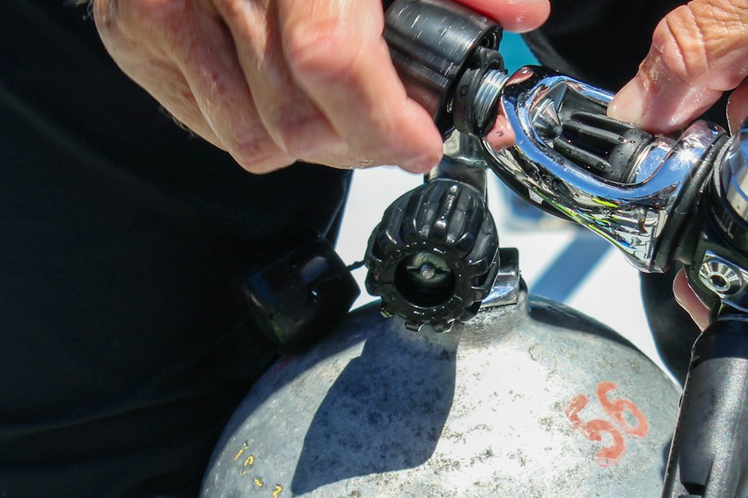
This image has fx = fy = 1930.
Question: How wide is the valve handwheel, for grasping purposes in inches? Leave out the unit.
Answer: 1.9

